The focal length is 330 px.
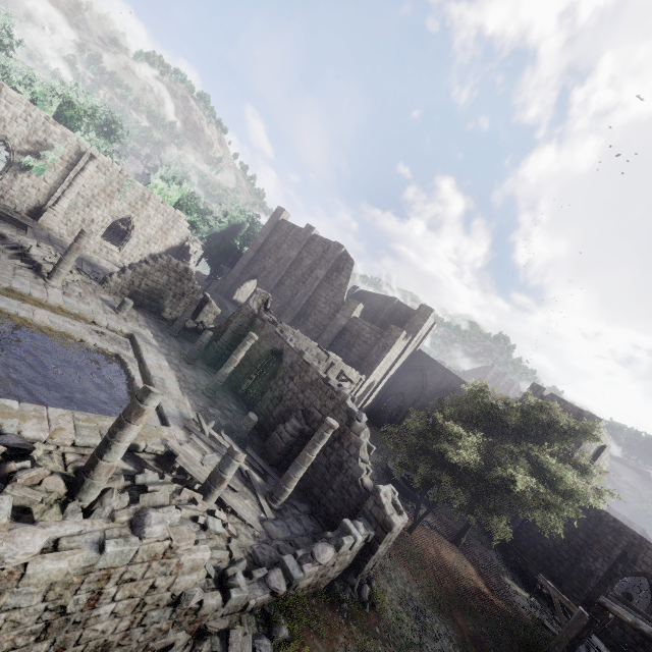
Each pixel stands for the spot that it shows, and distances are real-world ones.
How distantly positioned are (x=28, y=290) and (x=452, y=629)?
2312 cm

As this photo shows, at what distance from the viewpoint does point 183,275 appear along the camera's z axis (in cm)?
2331

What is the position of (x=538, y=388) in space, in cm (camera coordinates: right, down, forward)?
(2015, 594, 3092)

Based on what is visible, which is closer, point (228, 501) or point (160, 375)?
point (228, 501)

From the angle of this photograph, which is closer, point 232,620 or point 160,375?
point 232,620

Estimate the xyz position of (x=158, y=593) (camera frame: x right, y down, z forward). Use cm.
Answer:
(-305, 486, 593)

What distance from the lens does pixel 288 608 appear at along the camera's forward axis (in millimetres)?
9094

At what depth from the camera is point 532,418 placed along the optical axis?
1933cm

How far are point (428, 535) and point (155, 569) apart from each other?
19.7 meters

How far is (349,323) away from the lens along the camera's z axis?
31234 mm

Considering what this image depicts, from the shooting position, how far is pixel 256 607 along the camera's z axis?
28.2ft

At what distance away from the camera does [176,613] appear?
21.4 feet

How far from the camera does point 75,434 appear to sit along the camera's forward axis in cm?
910

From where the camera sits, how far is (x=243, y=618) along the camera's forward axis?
827 cm

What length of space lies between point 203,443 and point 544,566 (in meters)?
28.4

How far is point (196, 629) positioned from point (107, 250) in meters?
29.3

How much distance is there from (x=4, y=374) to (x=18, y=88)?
2402cm

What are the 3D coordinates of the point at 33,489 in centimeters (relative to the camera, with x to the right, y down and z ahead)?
(-586, 327, 653)

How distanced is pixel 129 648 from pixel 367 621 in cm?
842

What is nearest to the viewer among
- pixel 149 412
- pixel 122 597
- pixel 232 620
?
pixel 122 597

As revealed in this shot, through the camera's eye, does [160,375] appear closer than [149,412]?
No

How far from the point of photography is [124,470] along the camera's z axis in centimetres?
945

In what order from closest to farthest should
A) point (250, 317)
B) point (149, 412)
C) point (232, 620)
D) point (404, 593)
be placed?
point (149, 412) → point (232, 620) → point (404, 593) → point (250, 317)
